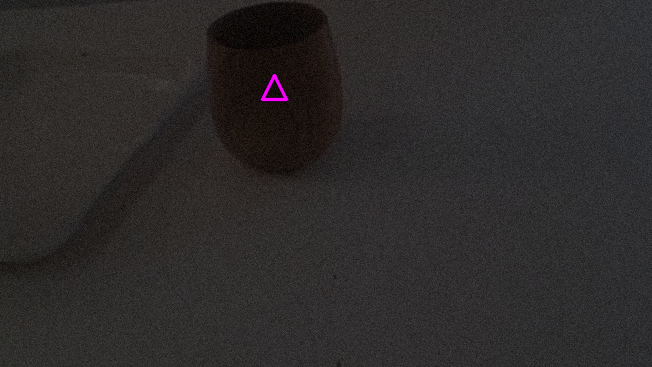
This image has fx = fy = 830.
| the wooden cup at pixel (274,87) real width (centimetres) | 7.4 |
